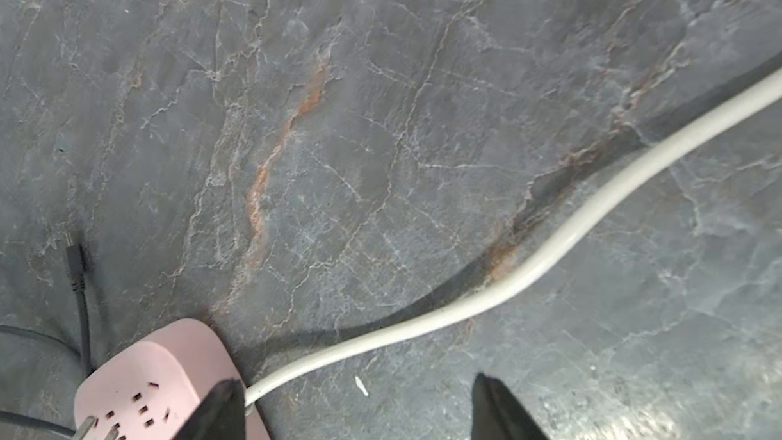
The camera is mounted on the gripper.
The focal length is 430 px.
The separation between the fingertips and the pink power strip measures 16.0 cm.
